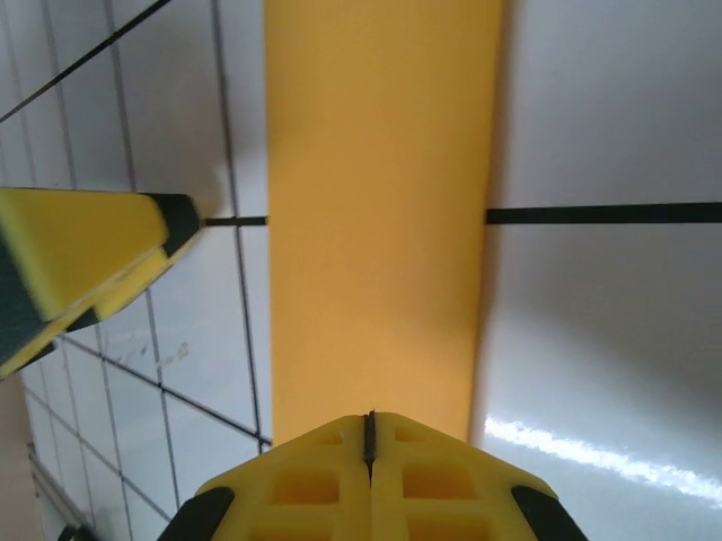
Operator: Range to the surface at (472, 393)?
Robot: 0.127 m.
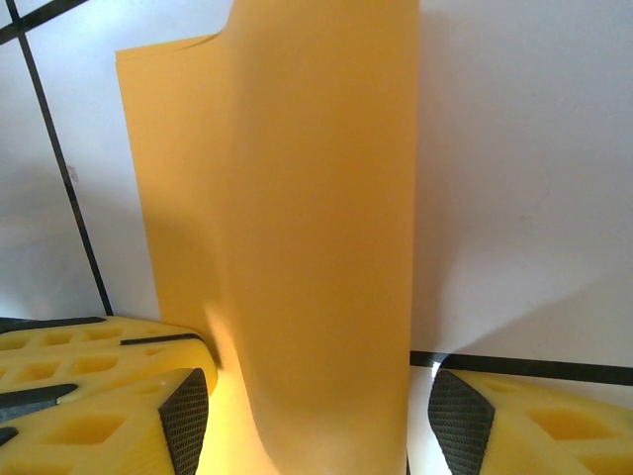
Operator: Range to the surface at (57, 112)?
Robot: 0.119 m.
